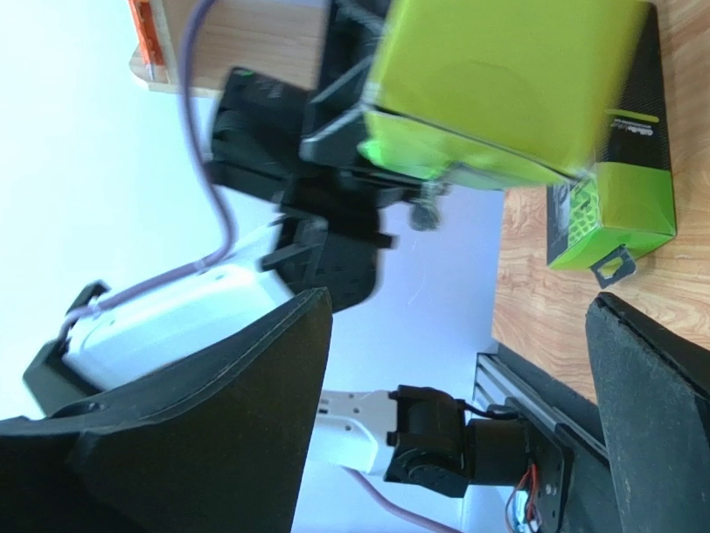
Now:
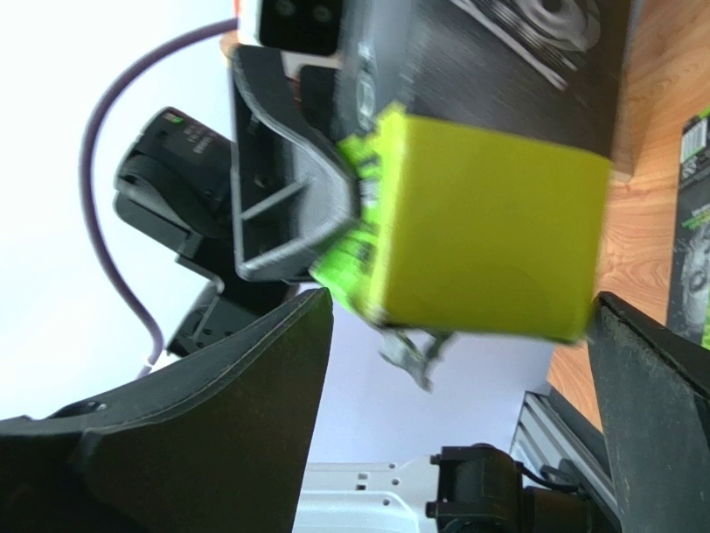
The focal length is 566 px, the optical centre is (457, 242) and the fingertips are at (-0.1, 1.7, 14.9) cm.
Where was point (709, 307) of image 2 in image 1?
[570, 211]
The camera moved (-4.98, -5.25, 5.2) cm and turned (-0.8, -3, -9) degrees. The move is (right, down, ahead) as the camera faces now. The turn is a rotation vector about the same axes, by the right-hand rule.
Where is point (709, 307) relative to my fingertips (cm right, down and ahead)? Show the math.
Match in image 1: (570, 211)
Lens distortion: small
Without the rotation = (570, 211) rotated by (0.8, 3, 9) degrees = (605, 223)
Disparity in x = 605 - 709 = -104 px
Pixels from centre = 605 - 457 = 148 px
Depth = (focal length × move right - pixels from centre × move ahead) / disparity = (566 × (-4.98) - 148 × 5.2) / (-104) = (-2818.68 - 769.6) / (-104) = -3588.28 / (-104) = 34.5 cm
Right of the camera = (x - centre x) × depth / focal length = (709 - 457) × 34.5 / 566 = 15.4 cm
Down from the camera = (y - centre y) × depth / focal length = (307 - 242) × 34.5 / 566 = 4.0 cm
Offset = (right, down, depth) - fingertips = (15.4, 4.0, 34.5) - (-0.1, 1.7, 14.9) = (15.5, 2.3, 19.6) cm
If I closed now, would that point be between the fingertips? no
